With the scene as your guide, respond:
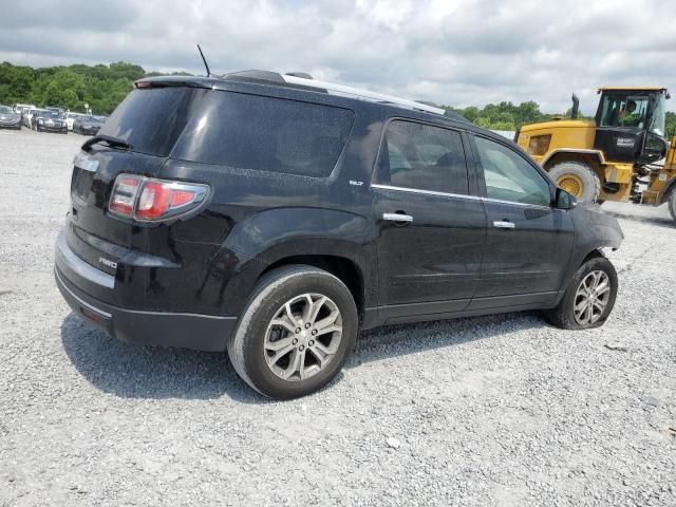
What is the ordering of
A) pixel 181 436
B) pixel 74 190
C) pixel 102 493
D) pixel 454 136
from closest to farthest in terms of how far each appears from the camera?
1. pixel 102 493
2. pixel 181 436
3. pixel 74 190
4. pixel 454 136

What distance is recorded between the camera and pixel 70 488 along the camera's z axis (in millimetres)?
2334

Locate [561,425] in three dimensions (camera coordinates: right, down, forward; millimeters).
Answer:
(1332, 1024, 3252)

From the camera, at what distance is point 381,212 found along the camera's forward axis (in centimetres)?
338

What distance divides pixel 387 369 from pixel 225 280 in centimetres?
148

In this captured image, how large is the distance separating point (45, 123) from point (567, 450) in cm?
3931

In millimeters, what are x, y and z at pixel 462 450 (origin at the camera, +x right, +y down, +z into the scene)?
(659, 1046, 2895)

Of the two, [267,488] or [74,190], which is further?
[74,190]

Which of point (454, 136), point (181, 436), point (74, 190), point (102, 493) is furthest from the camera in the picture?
point (454, 136)

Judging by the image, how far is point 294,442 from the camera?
9.30 ft

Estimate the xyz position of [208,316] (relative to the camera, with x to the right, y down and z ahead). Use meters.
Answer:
(-0.69, 0.33, 2.90)

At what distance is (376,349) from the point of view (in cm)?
414

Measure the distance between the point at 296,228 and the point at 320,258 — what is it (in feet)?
1.25

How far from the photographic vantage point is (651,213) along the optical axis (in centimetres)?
1602

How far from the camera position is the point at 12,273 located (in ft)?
16.5

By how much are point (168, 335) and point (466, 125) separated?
259 centimetres

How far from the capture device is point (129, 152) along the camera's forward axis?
2947 mm

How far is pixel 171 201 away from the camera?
2736mm

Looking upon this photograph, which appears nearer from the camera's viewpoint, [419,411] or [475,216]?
[419,411]

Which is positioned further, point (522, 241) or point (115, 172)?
point (522, 241)

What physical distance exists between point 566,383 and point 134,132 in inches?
129

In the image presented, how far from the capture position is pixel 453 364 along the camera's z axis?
399 cm

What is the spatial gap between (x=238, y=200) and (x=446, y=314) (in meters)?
1.91
